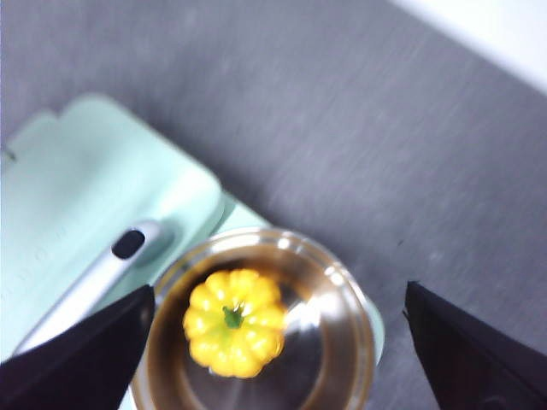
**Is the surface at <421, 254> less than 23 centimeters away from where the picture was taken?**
no

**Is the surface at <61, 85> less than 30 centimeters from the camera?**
no

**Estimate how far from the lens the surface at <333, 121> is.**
46.9 centimeters

